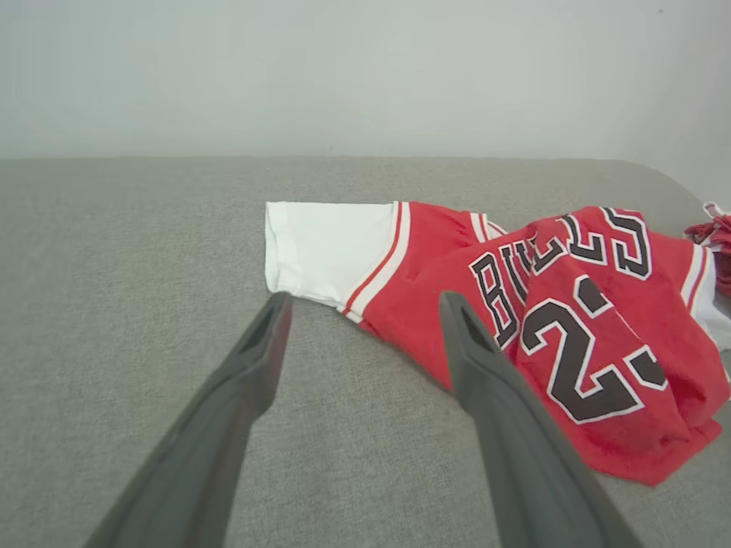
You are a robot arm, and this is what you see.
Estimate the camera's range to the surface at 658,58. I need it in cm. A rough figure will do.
Approximately 60 cm.

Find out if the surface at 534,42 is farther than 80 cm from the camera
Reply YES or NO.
NO.

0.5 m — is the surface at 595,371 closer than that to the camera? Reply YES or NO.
YES.

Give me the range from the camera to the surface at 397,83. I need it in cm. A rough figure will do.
Approximately 51 cm.

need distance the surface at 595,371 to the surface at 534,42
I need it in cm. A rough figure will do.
Approximately 51 cm.

